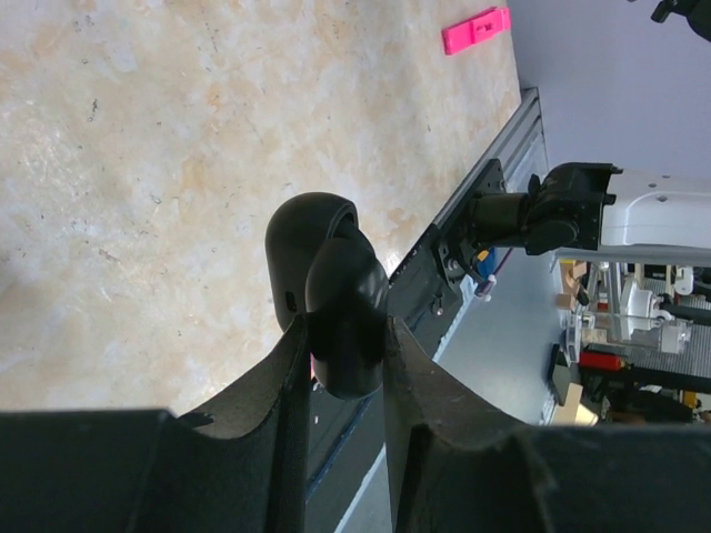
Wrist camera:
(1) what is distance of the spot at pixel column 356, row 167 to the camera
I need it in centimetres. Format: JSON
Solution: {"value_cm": 39.4}
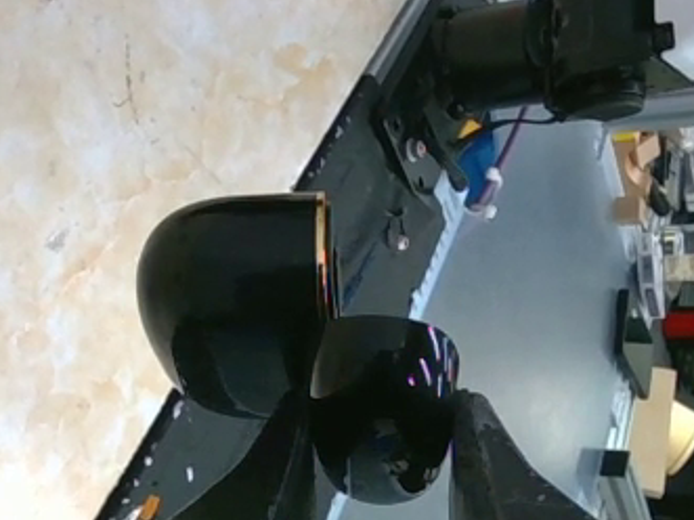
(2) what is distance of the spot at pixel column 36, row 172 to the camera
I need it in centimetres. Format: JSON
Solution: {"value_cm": 29.9}
